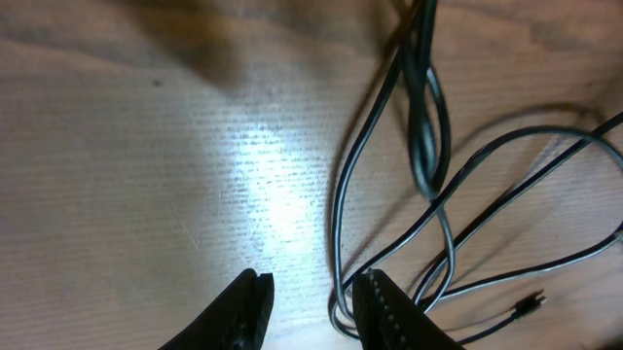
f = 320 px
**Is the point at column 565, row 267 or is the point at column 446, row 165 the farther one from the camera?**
the point at column 565, row 267

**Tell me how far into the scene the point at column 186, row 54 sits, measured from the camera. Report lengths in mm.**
approx. 113 mm

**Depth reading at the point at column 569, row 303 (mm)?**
approx. 305 mm

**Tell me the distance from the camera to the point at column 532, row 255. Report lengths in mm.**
approx. 241 mm

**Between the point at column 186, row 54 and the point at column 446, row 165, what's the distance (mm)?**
approx. 124 mm

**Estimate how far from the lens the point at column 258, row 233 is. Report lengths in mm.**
approx. 167 mm

